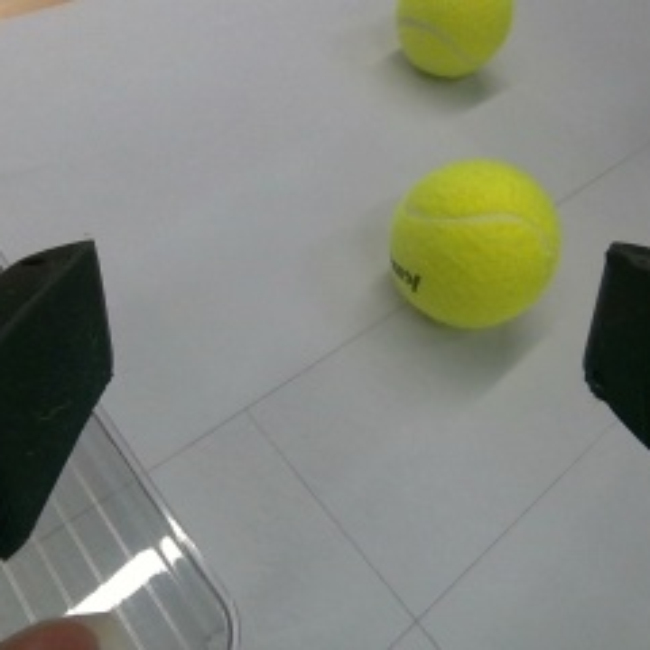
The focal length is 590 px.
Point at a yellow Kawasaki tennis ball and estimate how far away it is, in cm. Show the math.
Pixel: (478, 223)
Endpoints: (391, 243), (559, 243)
Size in the image = 559 - 391 = 168 px
Physical size ≈ 6.2 cm
Depth = focal length · physical size / size in the image = 590 · 6.2 / 168 = 21.8 cm
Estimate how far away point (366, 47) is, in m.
0.38
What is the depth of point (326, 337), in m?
0.24
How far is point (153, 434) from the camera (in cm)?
20.9
